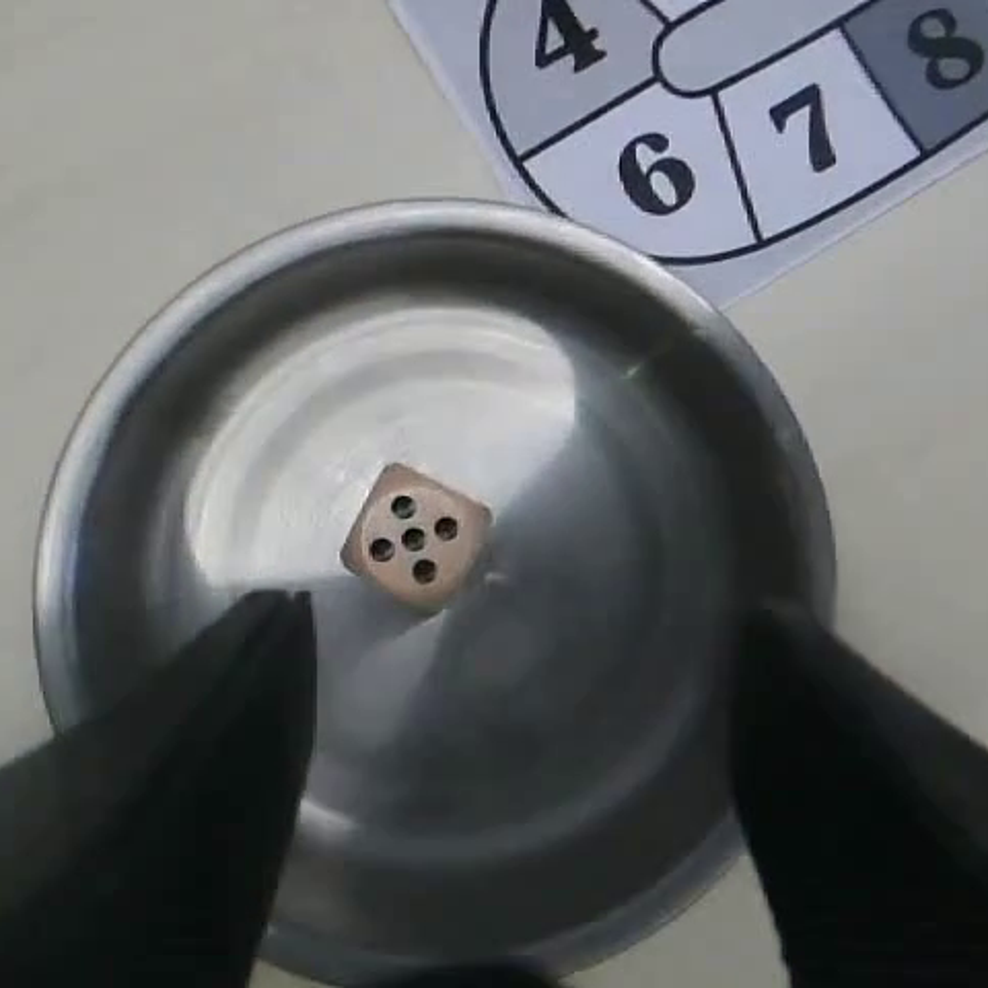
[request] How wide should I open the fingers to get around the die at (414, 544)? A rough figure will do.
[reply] 3 cm
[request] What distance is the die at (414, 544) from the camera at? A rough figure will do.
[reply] 25 cm
